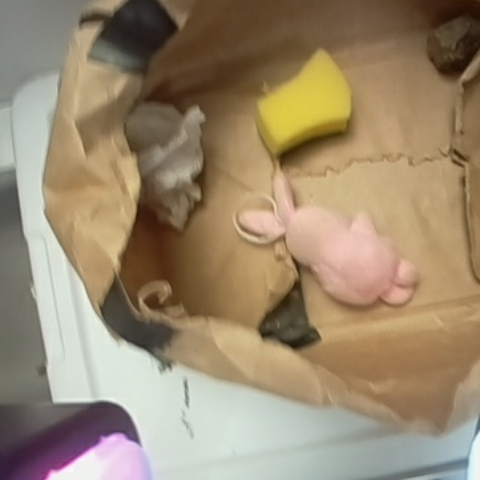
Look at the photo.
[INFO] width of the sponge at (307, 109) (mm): 36
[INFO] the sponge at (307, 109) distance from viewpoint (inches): 9.3
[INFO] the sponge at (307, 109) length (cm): 5.7
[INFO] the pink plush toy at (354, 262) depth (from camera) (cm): 22.7
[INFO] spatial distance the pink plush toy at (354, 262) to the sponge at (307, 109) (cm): 8.7
